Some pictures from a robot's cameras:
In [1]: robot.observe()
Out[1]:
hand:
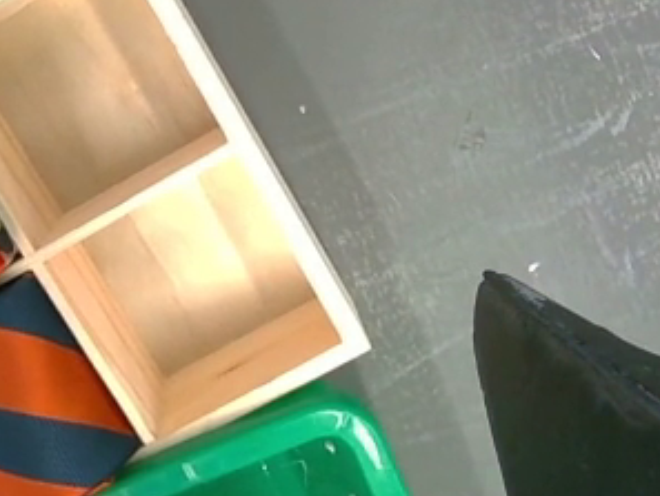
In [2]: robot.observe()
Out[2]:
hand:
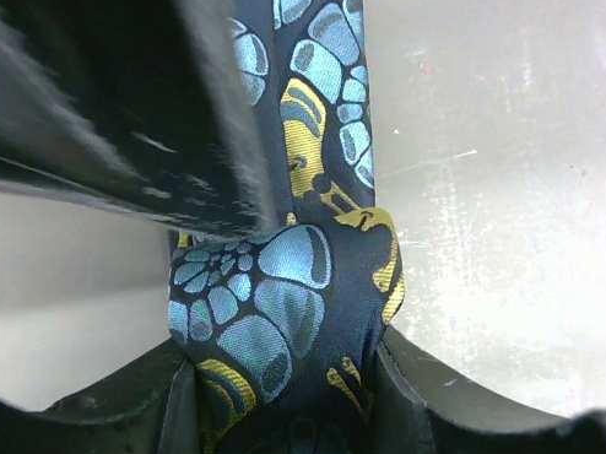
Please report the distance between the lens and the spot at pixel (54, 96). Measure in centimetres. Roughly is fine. Around 7 centimeters
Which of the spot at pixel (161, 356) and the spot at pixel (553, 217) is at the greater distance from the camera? The spot at pixel (553, 217)
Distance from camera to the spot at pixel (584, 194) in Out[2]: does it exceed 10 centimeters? Yep
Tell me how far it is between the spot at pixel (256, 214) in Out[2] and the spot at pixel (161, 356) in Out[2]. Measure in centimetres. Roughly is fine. Around 4 centimeters
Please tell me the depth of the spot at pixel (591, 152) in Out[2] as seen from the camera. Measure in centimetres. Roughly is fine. Around 15 centimeters
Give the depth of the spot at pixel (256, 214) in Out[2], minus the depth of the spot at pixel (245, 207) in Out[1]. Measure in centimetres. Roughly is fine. -22 centimeters
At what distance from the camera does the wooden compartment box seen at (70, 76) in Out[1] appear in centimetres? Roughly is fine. Around 30 centimeters
